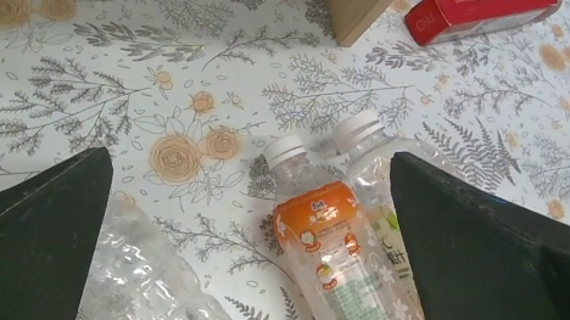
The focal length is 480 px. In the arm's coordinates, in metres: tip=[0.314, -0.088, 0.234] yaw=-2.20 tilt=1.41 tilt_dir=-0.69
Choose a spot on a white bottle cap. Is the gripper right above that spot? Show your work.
White bottle cap: at (285, 147)
Spot straight below the gripper: (142, 278)
Error right in the picture: about 0.088 m
Error up in the picture: about 0.091 m
Picture right, in the arm's axes = (cos(yaw), sin(yaw)) = (cos(-2.20), sin(-2.20)) = (-0.589, -0.808)
Picture up, in the arm's axes = (-sin(yaw), cos(yaw)) = (0.808, -0.589)
Move = error right * picture right + error up * picture up = 0.088 * (-0.589, -0.808) + 0.091 * (0.808, -0.589) = (0.022, -0.125) m
New position = tip + move = (0.314, -0.088) + (0.022, -0.125) = (0.336, -0.213) m
Distance to move = sqrt(0.022^2 + (-0.125)^2) = 0.127 m
Lined up (within 0.02 m)? 0.127 >= 0.02, so no
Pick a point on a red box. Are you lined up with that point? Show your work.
Red box: at (451, 15)
Spot straight below the gripper: (142, 278)
Error right in the picture: about 0.272 m
Error up in the picture: about 0.262 m
Picture right, in the arm's axes = (cos(yaw), sin(yaw)) = (cos(-2.20), sin(-2.20)) = (-0.589, -0.808)
Picture up, in the arm's axes = (-sin(yaw), cos(yaw)) = (0.808, -0.589)
Move = error right * picture right + error up * picture up = 0.272 * (-0.589, -0.808) + 0.262 * (0.808, -0.589) = (0.051, -0.374) m
New position = tip + move = (0.314, -0.088) + (0.051, -0.374) = (0.365, -0.462) m
Distance to move = sqrt(0.051^2 + (-0.374)^2) = 0.377 m
Lined up (within 0.02 m)? 0.377 >= 0.02, so no
